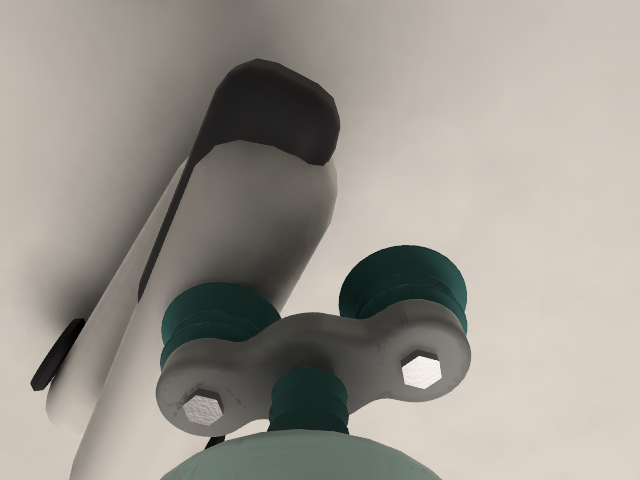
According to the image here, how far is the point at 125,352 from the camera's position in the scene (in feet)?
0.487

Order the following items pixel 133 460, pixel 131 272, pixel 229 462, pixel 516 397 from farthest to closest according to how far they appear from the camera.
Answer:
pixel 516 397, pixel 131 272, pixel 133 460, pixel 229 462

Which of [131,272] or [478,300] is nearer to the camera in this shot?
[131,272]

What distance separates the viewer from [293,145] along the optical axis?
0.122m

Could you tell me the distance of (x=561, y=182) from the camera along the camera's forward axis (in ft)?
0.734

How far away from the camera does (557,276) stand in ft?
0.801

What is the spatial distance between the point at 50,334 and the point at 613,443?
32.0cm

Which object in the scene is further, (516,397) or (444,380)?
(516,397)

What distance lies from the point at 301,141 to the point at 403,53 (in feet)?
0.334

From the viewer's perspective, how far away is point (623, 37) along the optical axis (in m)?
0.197

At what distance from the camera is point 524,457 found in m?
0.297

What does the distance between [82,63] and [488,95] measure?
167 millimetres

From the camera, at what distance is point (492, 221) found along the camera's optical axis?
232 mm

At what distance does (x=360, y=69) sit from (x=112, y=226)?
13.4 centimetres

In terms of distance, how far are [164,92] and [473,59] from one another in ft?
0.417

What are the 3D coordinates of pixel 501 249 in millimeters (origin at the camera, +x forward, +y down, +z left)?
(239, 4, -86)

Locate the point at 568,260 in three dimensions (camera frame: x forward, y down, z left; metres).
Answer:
(0.240, 0.010, -0.118)

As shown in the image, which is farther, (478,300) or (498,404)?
(498,404)

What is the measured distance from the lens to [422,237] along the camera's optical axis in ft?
0.777

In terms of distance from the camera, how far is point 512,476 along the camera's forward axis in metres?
0.305

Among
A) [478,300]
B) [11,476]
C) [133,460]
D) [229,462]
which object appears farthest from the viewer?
[11,476]

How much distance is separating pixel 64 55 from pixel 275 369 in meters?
0.170

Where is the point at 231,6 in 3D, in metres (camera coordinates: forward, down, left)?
(0.196, -0.090, 0.034)
